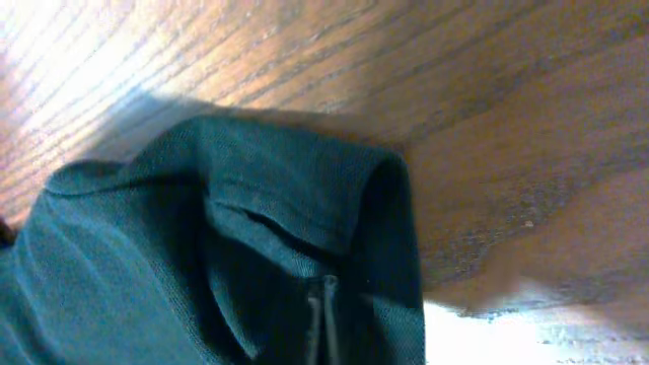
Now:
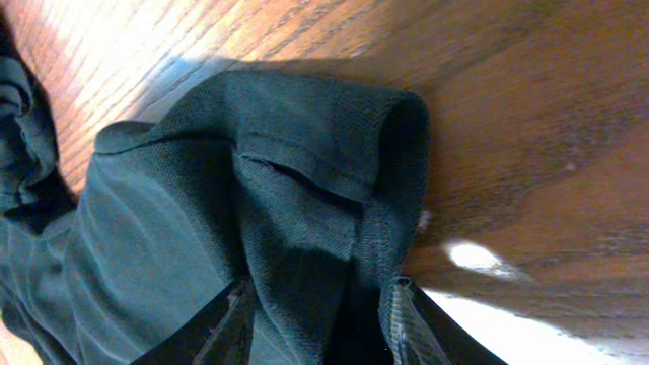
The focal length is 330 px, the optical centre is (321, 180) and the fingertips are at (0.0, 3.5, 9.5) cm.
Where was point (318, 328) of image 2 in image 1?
out of view
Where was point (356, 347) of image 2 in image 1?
out of view
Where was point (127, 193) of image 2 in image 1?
[80, 235]
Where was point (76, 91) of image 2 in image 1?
[23, 117]
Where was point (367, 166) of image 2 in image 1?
[346, 220]
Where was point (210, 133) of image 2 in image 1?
[180, 178]
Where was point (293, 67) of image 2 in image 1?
[270, 116]
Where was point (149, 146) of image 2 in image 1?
[114, 191]
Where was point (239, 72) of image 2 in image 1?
[215, 117]
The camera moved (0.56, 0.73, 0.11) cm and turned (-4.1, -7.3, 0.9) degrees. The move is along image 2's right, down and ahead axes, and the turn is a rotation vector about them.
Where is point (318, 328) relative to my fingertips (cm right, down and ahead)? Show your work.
In image 1: out of view, so can't triangulate
Depth by eye ~ 9.8 cm
Right of the camera = (x - centre x) * depth / focal length = (318 - 321) * 9.8 / 330 = -0.1 cm
Down from the camera = (y - centre y) * depth / focal length = (328 - 180) * 9.8 / 330 = 4.4 cm
From the fingertips = (right, down, depth) - fingertips = (-0.1, 4.4, 9.8) - (0.0, 3.5, 9.5) = (-0.1, 0.9, 0.3) cm
Is that point where the fingertips would close? yes
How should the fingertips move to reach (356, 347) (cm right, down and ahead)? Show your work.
In image 1: out of view, so can't triangulate
Depth by eye ~ 10.0 cm
Right of the camera = (x - centre x) * depth / focal length = (356 - 321) * 10.0 / 330 = 1.1 cm
Down from the camera = (y - centre y) * depth / focal length = (347 - 180) * 10.0 / 330 = 5.1 cm
From the fingertips = (right, down, depth) - fingertips = (1.1, 5.1, 10.0) - (0.0, 3.5, 9.5) = (1.1, 1.6, 0.5) cm
Is that point where the fingertips would close? maybe
